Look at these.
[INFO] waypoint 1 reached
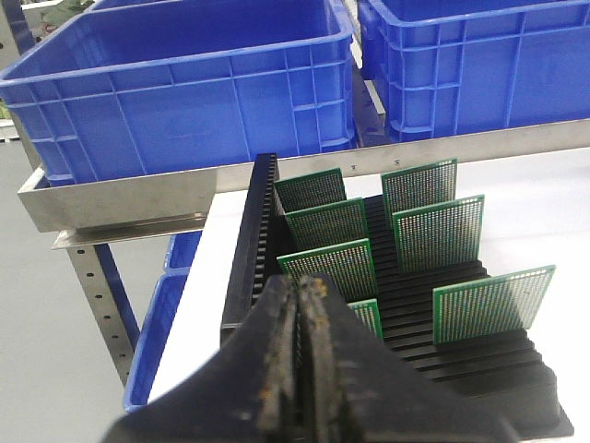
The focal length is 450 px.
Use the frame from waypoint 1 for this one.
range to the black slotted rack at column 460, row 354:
28.1 cm
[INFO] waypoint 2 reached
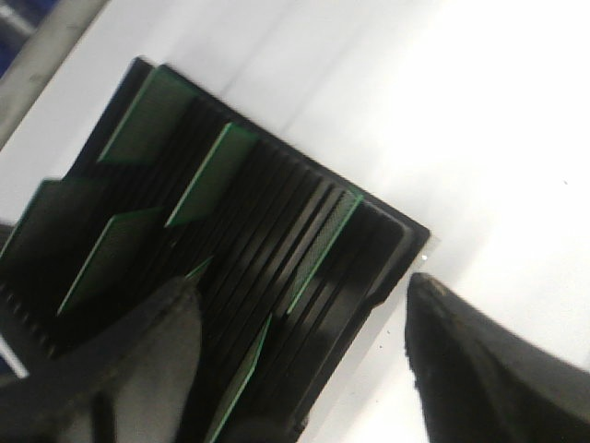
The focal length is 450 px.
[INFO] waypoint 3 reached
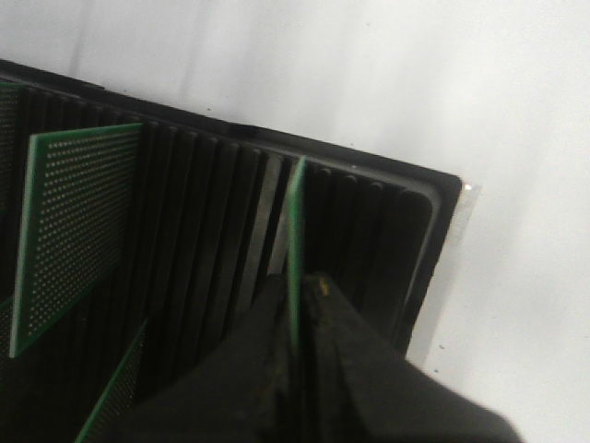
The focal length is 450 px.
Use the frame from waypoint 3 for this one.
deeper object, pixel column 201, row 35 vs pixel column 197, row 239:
pixel column 201, row 35
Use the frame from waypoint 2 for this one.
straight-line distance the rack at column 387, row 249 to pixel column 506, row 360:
18.4 cm
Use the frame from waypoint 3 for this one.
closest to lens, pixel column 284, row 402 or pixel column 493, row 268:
pixel column 284, row 402
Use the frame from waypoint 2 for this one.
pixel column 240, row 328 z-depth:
28.5 cm
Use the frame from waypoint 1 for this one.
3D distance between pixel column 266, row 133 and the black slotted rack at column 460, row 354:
37.1 cm
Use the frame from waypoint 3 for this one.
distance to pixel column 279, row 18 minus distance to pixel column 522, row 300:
3.2 cm
